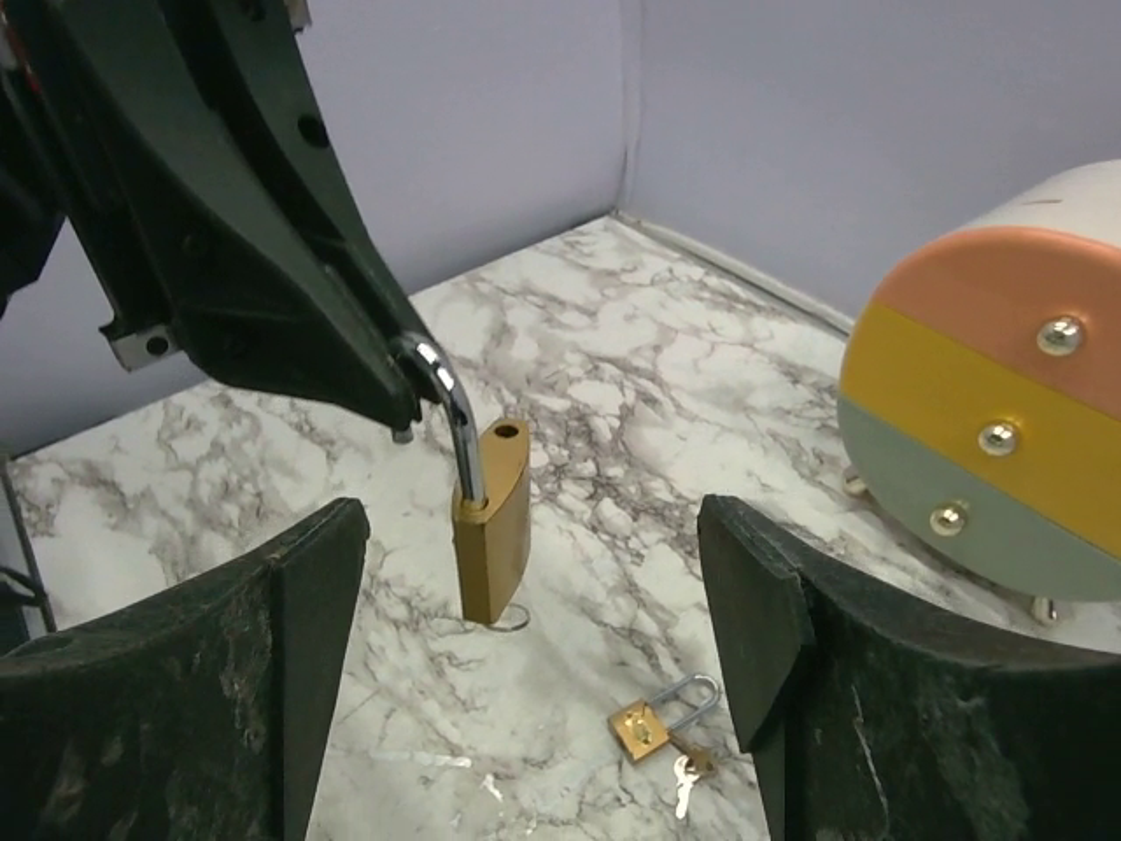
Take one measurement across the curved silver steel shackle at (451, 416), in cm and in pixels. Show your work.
Physical span ≈ 4.4 cm
Edge pixels: (413, 334), (484, 488)
Span in pixels = √((484 - 413)² + (488 - 334)²) = 170 px
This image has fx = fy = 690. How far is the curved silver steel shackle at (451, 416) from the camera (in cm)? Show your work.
Distance = focal length × physical span / span in pixels = 690 × 4.4 / 170 = 17.9 cm
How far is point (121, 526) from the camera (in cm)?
54.2
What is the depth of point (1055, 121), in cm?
51.7
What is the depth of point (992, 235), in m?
0.377
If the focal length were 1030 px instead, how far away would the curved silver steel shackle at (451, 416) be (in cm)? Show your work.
Distance = focal length × physical span / span in pixels = 1030 × 4.4 / 170 = 26.7 cm
